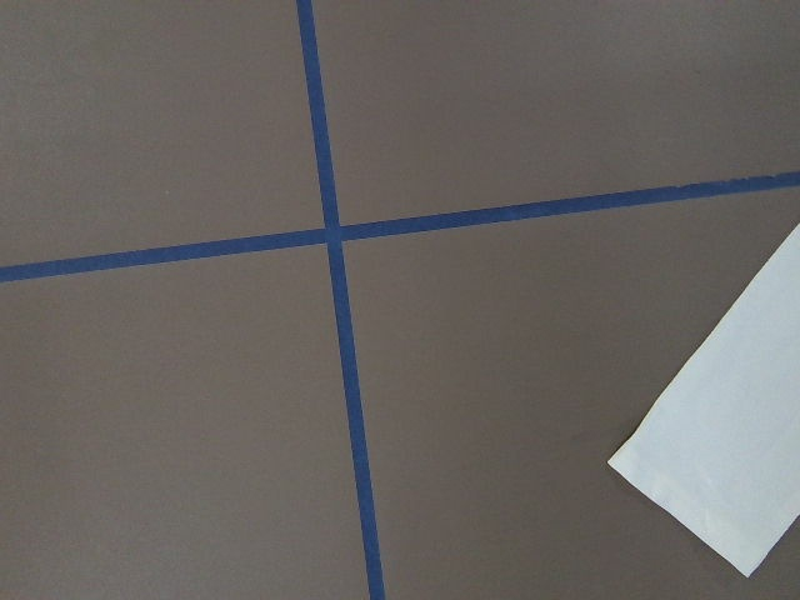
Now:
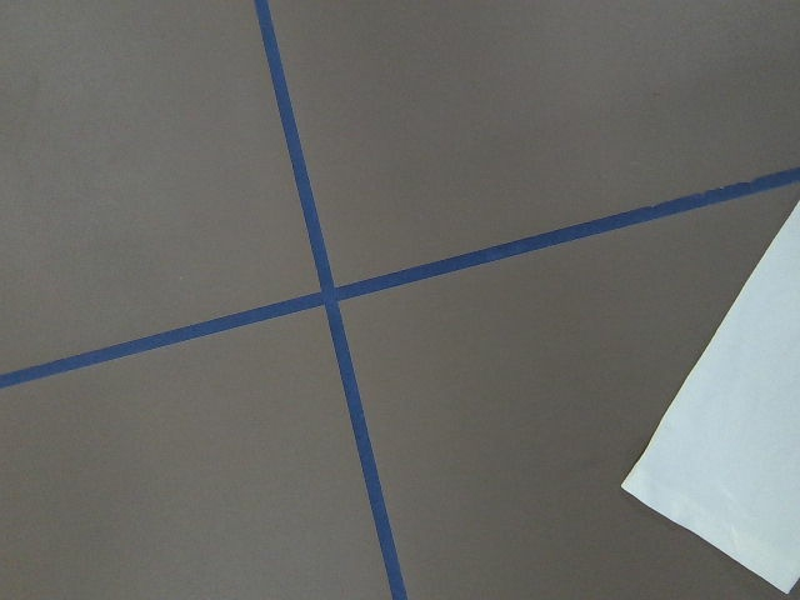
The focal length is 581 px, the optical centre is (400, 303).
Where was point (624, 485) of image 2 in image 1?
[610, 462]
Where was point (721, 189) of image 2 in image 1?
[746, 179]
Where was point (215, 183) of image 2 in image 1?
[218, 91]
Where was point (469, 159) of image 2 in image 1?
[500, 108]
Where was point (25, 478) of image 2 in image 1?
out of view
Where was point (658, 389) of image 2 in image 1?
[656, 371]
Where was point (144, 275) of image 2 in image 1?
[125, 184]
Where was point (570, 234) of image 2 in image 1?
[593, 203]
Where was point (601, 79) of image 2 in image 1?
[646, 46]
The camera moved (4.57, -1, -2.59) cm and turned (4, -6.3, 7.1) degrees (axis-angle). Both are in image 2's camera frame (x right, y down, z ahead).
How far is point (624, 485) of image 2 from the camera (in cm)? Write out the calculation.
Same point in image 1: (610, 462)
Lens distortion: small
Without the rotation = (610, 462) rotated by (-4, 6.3, -7.1) degrees = (713, 482)
Parallax in x = 713 - 624 = 89 px
Pixels from centre = 713 - 400 = 313 px
Depth = (focal length × move right - pixels from centre × move ahead) / parallax = (581 × 4.57 - 313 × (-2.59)) / 89 = (2655.17 - (-810.67)) / 89 = 3465.84 / 89 = 38.9 cm
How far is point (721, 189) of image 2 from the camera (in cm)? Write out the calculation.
Same point in image 1: (746, 179)
Lens distortion: small
Without the rotation = (746, 179) rotated by (-4, 6.3, -7.1) degrees = (815, 165)
Parallax in x = 815 - 721 = 94 px
Pixels from centre = 815 - 400 = 415 px
Depth = (focal length × move right - pixels from centre × move ahead) / parallax = (581 × 4.57 - 415 × (-2.59)) / 94 = (2655.17 - (-1074.85)) / 94 = 3730.02 / 94 = 39.7 cm
